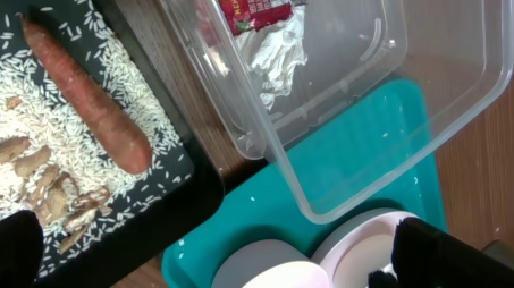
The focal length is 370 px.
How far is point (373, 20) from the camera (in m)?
0.328
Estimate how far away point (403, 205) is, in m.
0.448
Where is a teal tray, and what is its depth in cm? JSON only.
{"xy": [259, 214], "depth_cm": 35.5}
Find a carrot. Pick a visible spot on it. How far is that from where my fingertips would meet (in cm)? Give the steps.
Where the fingertips would meet: pixel (215, 231), depth ≈ 9.5 cm
Carrot: pixel (116, 129), depth ≈ 24.4 cm
Forward = object depth − fingertip depth = 24.4 − 9.5 = 14.9 cm
Right of the fingertips ≈ -6.7 cm
Down from the fingertips ≈ -1.5 cm
Straight-line distance = √(forward² + right² + down²) = √(14.9² + (-6.7)² + (-1.5)²) = 16.4 cm
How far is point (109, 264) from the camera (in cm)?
28.9
